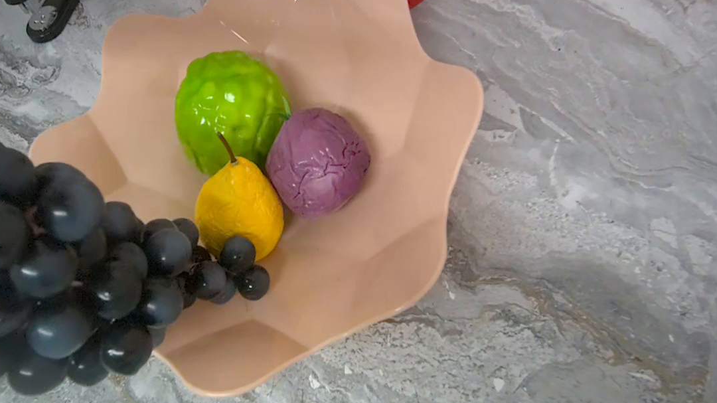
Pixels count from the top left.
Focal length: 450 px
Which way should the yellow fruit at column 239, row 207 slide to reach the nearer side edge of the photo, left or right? left
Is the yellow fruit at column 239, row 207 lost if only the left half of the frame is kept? no
